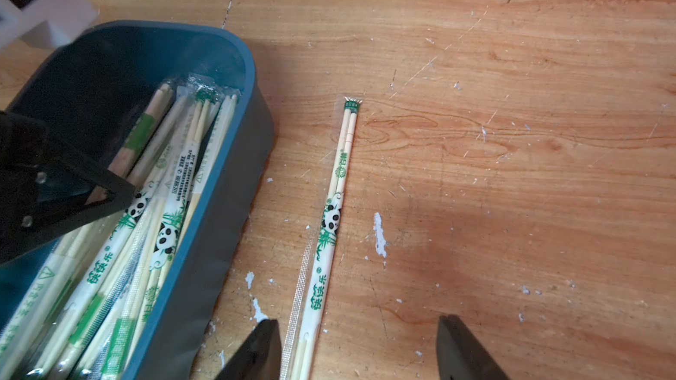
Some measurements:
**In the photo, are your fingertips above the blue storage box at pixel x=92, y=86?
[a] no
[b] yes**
a

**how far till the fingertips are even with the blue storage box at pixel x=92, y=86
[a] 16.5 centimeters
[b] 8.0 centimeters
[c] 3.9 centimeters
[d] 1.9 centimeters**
a

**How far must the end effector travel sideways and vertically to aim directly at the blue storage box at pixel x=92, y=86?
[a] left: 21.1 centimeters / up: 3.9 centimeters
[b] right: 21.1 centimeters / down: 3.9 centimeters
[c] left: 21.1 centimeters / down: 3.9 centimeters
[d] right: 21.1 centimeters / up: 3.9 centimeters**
a

